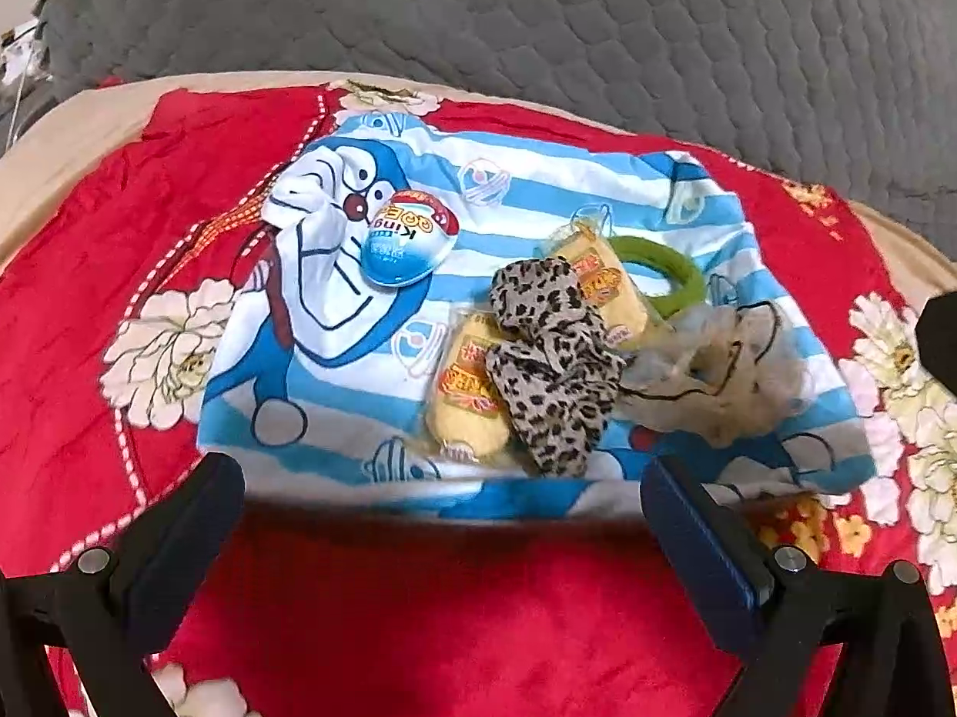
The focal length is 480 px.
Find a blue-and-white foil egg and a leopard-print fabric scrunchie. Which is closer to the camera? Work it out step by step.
Blue-and-white foil egg: at (408, 247), depth ~ 25.8 cm
Leopard-print fabric scrunchie: at (554, 362), depth ~ 19.7 cm
Depths: 19.7 < 25.8
Closer: leopard-print fabric scrunchie
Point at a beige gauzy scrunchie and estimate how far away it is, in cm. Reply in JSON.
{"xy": [724, 378], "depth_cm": 20.8}
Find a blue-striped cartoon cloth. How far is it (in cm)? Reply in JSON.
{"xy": [516, 178], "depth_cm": 31.5}
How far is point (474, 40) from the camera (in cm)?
46.8
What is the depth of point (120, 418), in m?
0.193
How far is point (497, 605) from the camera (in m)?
0.181
